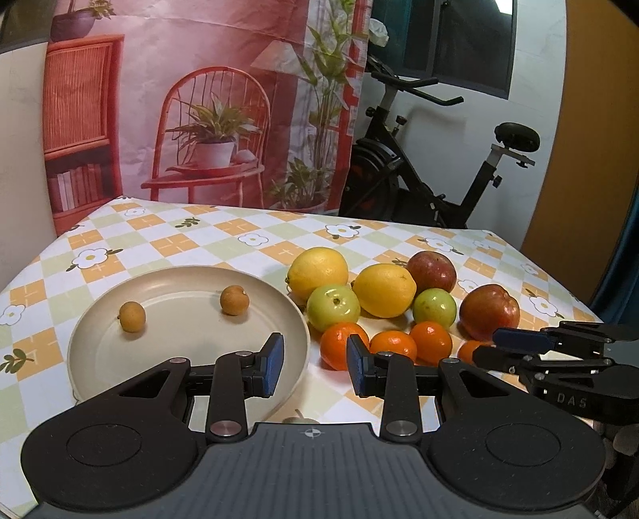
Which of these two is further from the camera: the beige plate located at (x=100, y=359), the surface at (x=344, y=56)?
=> the surface at (x=344, y=56)
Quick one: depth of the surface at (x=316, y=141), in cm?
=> 116.5 cm
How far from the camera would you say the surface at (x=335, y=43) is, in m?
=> 0.960 m
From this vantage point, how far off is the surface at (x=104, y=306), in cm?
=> 22.3 cm
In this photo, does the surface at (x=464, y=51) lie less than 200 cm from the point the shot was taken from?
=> yep
